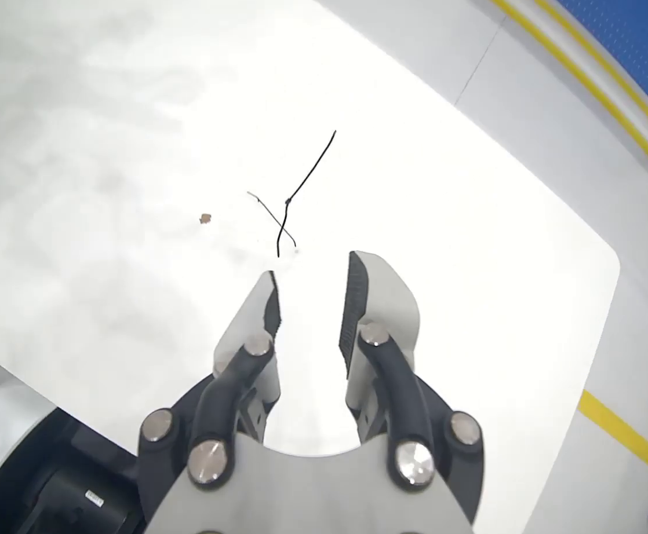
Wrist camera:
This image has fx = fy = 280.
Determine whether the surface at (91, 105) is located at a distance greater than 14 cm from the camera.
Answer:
Yes.
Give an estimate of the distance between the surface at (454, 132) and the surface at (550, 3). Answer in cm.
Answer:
Around 165.3 cm.
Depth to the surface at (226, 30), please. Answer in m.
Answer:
The camera is 0.352 m from the surface at (226, 30).
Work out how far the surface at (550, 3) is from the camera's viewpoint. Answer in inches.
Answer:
That's 48.3 in.
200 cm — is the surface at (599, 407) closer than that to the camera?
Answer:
Yes.
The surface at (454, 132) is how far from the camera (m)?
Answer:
The surface at (454, 132) sits about 0.417 m away.
